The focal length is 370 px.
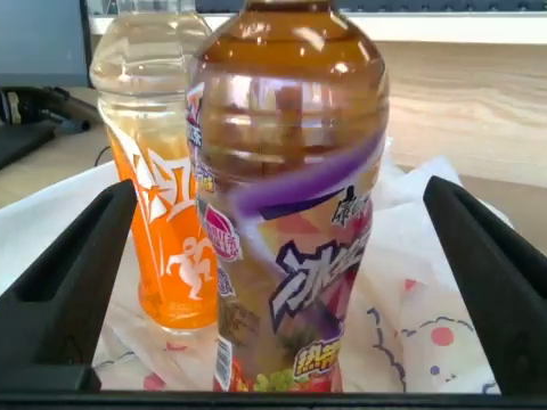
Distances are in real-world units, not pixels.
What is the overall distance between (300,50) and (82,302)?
0.253 feet

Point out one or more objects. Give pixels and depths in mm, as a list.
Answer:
- tea bottle (291, 205): 101 mm

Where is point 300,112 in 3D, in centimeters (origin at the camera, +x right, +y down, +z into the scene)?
(0.6, -2.3, 9.2)

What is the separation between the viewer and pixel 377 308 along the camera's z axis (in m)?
0.25

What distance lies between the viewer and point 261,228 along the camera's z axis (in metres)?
0.11

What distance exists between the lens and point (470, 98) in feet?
1.37

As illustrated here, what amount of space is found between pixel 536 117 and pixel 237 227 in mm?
423

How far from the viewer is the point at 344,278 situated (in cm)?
12.7

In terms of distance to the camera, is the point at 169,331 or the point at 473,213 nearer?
the point at 473,213

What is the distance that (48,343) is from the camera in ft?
0.21

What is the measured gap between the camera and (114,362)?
8.81 inches

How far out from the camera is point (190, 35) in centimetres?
16.2

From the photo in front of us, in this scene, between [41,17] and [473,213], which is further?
[41,17]

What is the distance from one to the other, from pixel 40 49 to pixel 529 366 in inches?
20.92

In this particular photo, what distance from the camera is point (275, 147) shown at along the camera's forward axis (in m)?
0.10

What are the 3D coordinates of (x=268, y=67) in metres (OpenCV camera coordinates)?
(-0.001, -0.034, 0.093)

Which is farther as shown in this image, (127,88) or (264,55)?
(127,88)

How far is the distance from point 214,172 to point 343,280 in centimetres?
5.8
